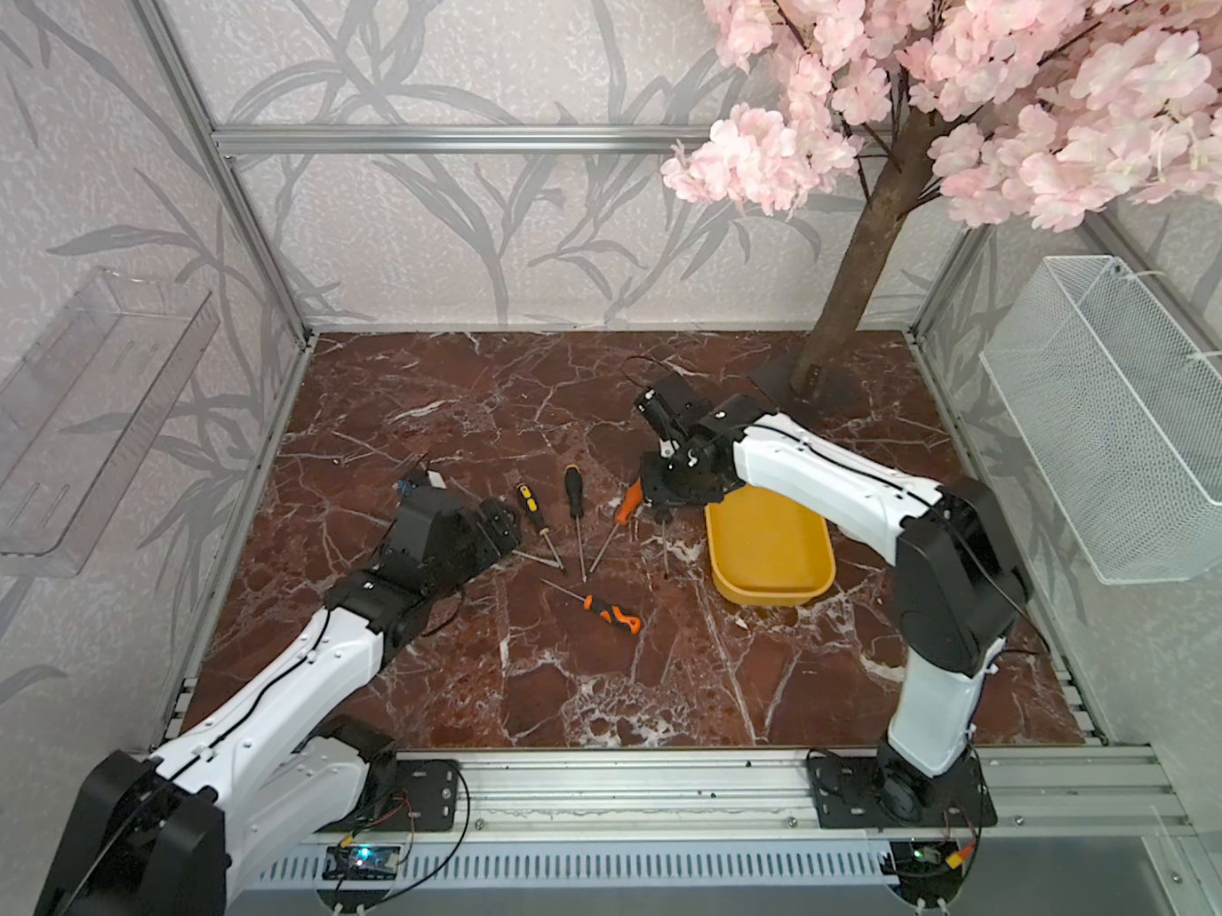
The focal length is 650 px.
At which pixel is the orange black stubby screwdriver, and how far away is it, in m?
(632, 625), 0.858 m
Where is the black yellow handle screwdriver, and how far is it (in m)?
(526, 492), 0.984 m
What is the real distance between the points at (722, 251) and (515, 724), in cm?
80.5
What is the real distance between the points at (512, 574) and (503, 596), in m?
0.03
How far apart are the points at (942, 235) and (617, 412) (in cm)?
63.6
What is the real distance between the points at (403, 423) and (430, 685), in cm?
42.6
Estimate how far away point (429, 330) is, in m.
1.24
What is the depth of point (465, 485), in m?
1.02
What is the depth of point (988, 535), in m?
0.50
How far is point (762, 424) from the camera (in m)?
0.62
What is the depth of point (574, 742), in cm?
78.9
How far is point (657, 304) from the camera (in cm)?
123.6
